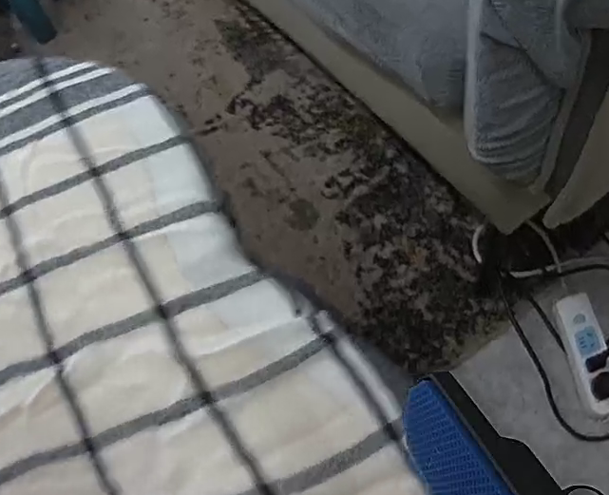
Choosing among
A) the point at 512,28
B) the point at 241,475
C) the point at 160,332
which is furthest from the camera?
the point at 512,28

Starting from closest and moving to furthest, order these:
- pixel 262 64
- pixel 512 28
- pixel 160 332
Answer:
pixel 160 332
pixel 512 28
pixel 262 64

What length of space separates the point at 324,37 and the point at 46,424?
0.665 meters

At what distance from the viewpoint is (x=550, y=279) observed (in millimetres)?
796

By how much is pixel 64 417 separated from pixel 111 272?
0.271ft

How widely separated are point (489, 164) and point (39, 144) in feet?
1.334

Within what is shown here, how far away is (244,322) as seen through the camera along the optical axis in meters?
0.280

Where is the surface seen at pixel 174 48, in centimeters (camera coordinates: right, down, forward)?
(-25.9, -41.1, 114.0)

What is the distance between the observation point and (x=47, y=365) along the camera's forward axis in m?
0.275

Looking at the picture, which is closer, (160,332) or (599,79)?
(160,332)

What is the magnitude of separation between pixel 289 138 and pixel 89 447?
78.3cm

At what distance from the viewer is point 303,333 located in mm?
275

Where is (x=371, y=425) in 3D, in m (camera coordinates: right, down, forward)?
(0.031, 0.078, 0.251)

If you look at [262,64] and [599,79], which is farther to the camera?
[262,64]

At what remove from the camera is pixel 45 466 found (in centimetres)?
24.8

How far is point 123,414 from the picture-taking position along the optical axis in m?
0.260

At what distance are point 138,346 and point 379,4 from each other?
0.452 m

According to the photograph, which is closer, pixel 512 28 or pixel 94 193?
pixel 94 193

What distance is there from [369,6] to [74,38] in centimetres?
89.4

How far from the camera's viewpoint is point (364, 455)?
0.244 m

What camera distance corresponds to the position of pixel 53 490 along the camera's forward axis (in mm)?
241

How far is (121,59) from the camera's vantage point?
3.761 ft

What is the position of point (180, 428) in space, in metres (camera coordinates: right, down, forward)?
(-0.054, 0.083, 0.255)
